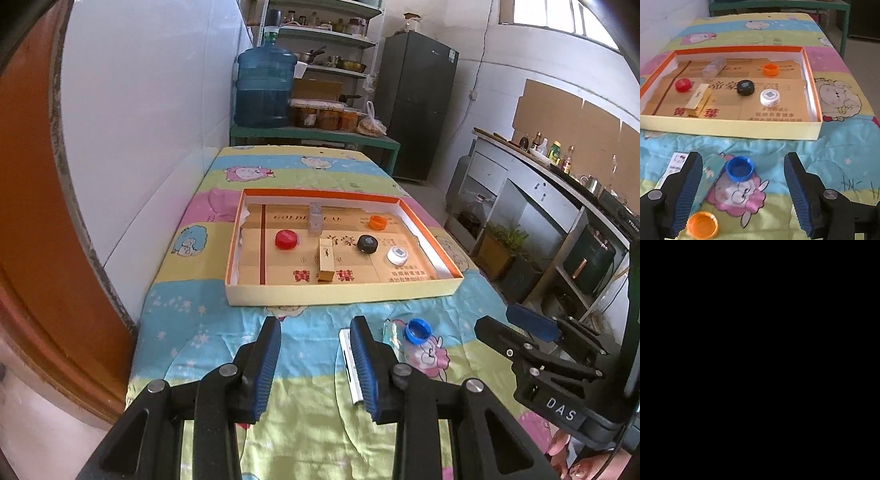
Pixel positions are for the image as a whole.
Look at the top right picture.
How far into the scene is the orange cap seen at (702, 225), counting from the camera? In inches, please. 6.8
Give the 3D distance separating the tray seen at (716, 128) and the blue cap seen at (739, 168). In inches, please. 2.4
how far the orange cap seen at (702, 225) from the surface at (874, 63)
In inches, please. 70.3
